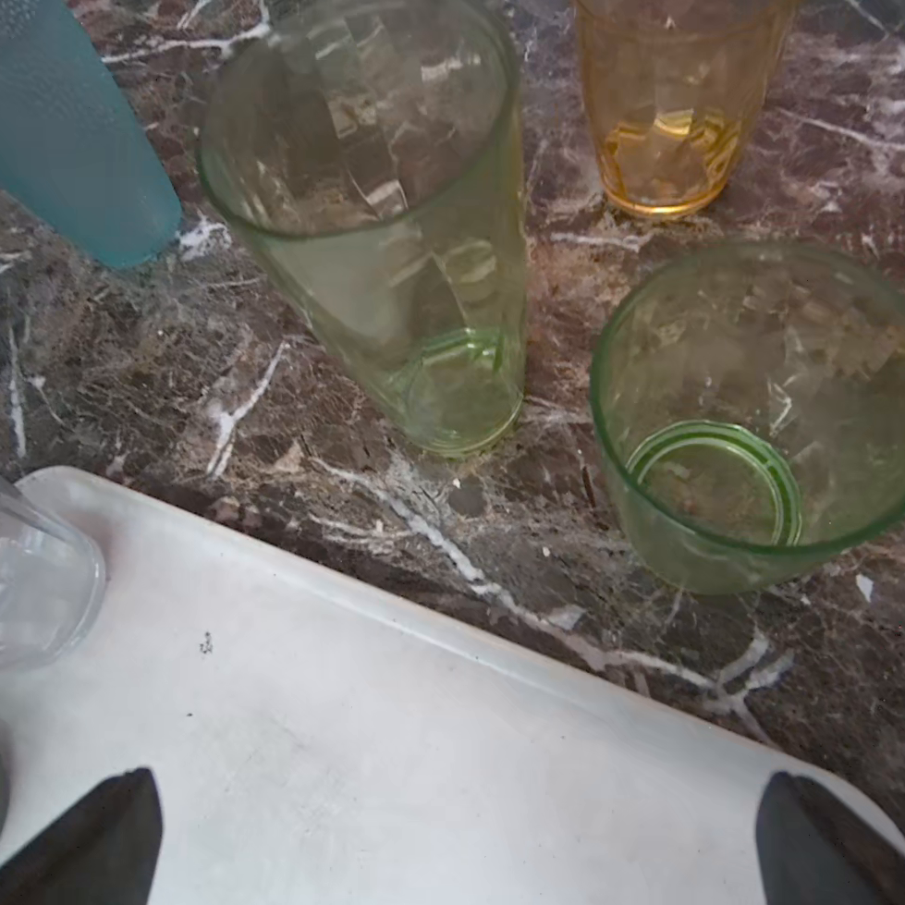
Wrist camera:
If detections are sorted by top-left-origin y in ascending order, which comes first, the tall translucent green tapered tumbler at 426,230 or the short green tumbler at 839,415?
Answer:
the tall translucent green tapered tumbler
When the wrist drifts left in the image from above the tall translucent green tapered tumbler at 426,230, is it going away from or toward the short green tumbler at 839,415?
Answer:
away from
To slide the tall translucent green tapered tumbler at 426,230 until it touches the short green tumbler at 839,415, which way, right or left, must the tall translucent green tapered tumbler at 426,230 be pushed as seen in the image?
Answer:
right
